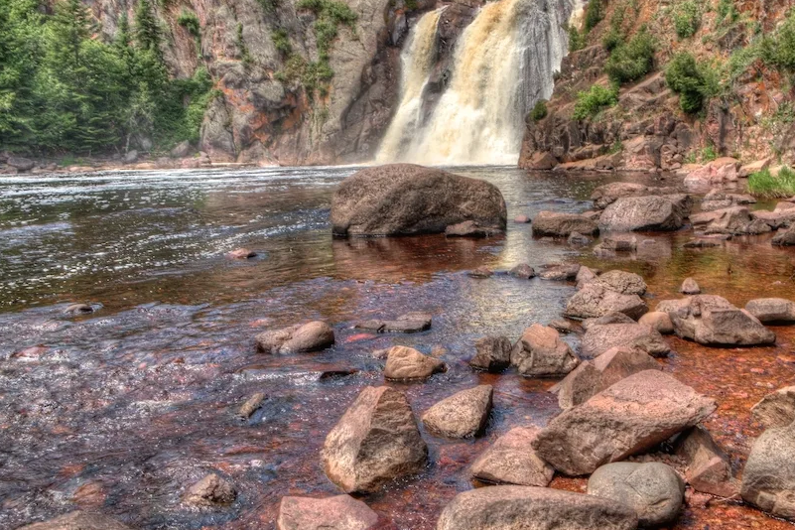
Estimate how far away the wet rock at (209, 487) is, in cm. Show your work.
Endpoints: (184, 495), (236, 491)
Actual span ≈ 33.7 cm
Span in the image = √((236 - 184)² + (495 - 491)²) = 52 px
Focal length ≈ 630 px
Distance from the camera = focal length · actual span / span in the image = 630 · 33.7 / 52 = 408.3 cm
